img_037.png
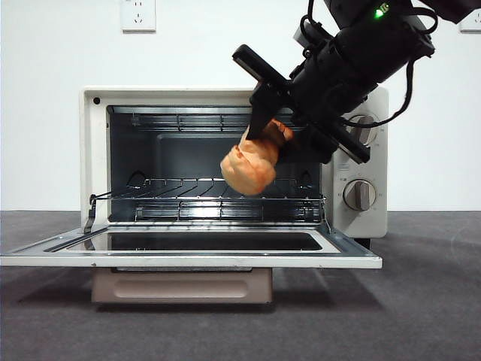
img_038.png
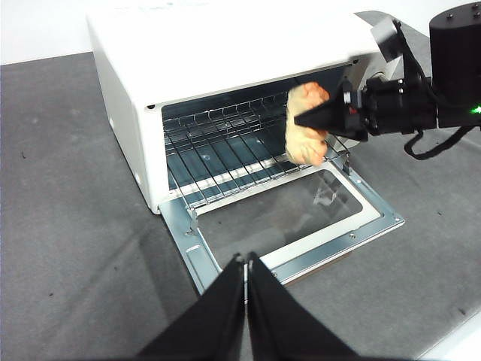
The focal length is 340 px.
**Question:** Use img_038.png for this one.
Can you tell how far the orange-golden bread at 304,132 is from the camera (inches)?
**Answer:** 16.9 in.

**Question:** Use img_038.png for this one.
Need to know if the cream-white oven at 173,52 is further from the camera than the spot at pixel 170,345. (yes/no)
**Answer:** Yes.

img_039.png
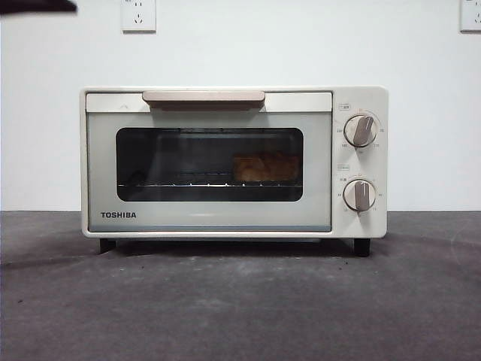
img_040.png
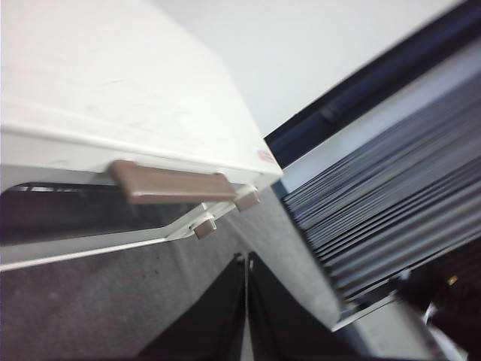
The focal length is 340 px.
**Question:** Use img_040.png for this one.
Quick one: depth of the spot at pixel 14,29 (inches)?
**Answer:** 6.7 in.

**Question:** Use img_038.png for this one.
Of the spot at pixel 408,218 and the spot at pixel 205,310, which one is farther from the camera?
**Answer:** The spot at pixel 408,218.

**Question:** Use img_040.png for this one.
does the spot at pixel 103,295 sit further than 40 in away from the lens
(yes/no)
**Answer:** No.

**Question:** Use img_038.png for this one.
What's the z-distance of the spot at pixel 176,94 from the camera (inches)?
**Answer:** 12.8 in.

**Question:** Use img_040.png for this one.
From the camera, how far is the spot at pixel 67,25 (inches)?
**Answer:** 8.4 in.

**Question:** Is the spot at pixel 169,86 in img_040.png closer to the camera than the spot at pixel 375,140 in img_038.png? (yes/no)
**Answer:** Yes.

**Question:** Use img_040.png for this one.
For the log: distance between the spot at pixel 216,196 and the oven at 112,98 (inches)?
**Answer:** 4.5 in.

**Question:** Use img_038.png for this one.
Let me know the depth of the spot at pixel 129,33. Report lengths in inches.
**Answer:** 15.1 in.

